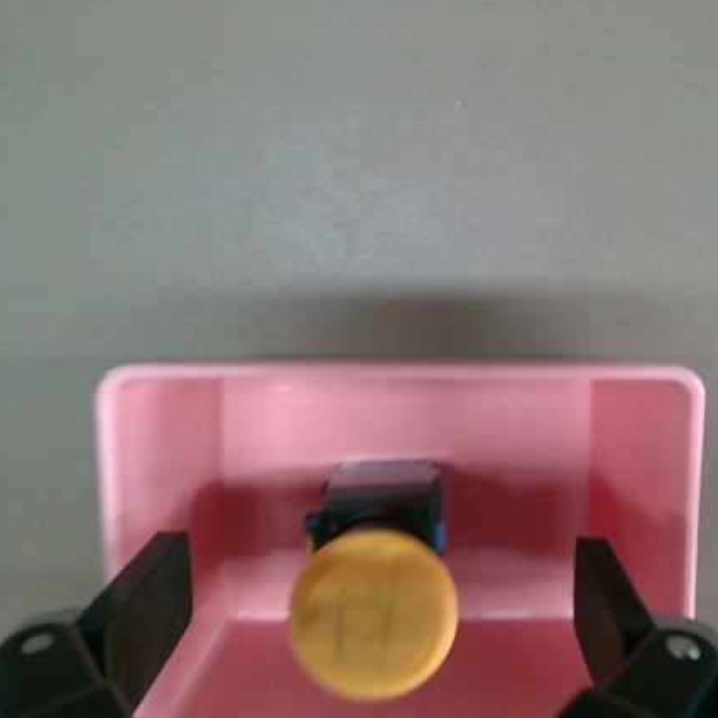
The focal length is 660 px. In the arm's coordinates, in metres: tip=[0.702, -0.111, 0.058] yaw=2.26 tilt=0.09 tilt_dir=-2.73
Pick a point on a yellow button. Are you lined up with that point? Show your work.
Yellow button: pixel (374, 612)
Where the gripper would land: (388, 553)
Offset right in the picture ~ -0.003 m
Offset up in the picture ~ -0.007 m
Picture right, in the arm's axes = (cos(yaw), sin(yaw)) = (cos(2.26), sin(2.26)) = (-0.636, 0.772)
Picture up, in the arm's axes = (-sin(yaw), cos(yaw)) = (-0.772, -0.636)
Move = offset right * picture right + offset up * picture up = -0.003 * (-0.636, 0.772) + (-0.007) * (-0.772, -0.636) = (0.007, 0.002) m
New position = tip + move = (0.702, -0.111) + (0.007, 0.002) = (0.709, -0.109) m
Length of the move = sqrt(0.007**2 + 0.002**2) = 0.007 m
Lined up (within 0.02 m)? 0.007 < 0.02, so yes
